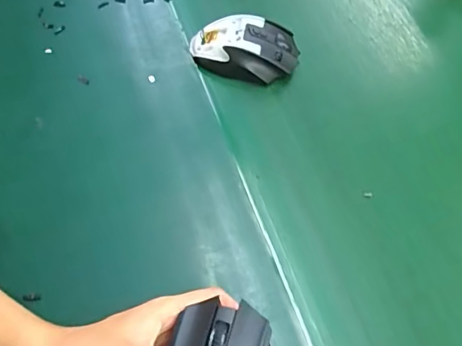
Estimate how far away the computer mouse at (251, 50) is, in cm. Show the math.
Edges: (190, 41), (298, 64)
Real span ≈ 12.1 cm
Span in pixels = √((298 − 190)² + (64 − 41)²) = 110 px
Focal length ≈ 490 px
Depth = focal length × real span ÷ span in pixels = 490 × 12.1 ÷ 110 = 53.9 cm
